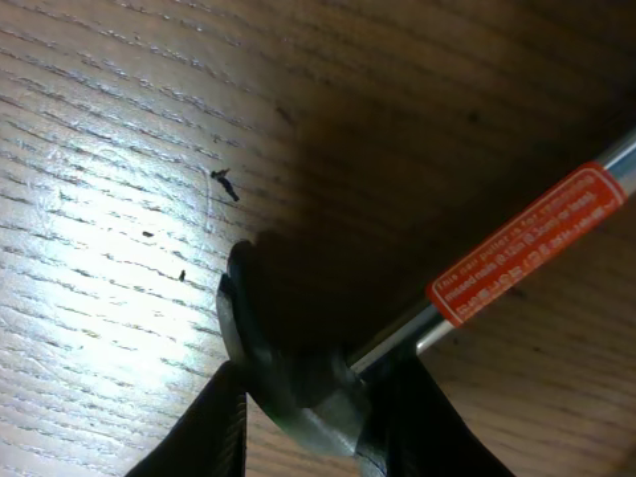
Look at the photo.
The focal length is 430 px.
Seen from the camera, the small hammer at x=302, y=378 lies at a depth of 0.08 m.
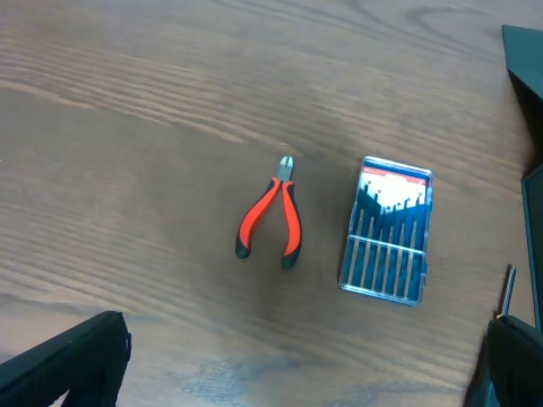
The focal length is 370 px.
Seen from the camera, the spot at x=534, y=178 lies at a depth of 0.33 m.
